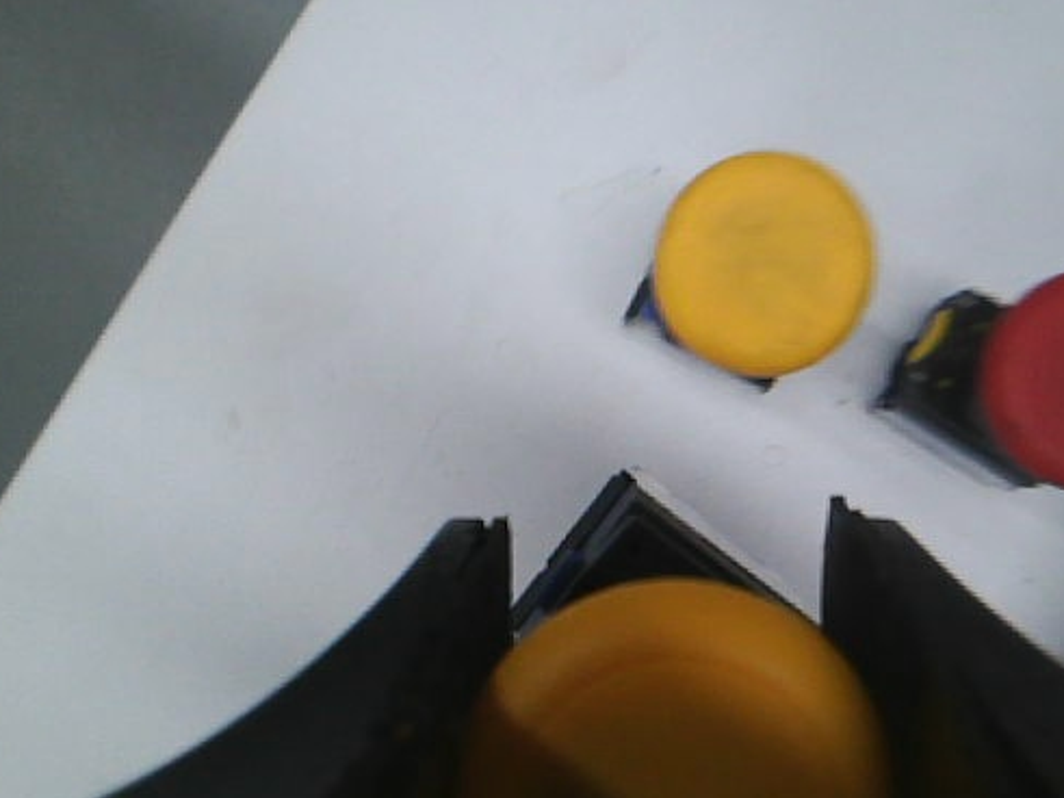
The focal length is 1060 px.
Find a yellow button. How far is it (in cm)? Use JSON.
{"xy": [763, 252], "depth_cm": 17.4}
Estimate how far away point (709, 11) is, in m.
0.25
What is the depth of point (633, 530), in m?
0.15
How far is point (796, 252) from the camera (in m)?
0.17
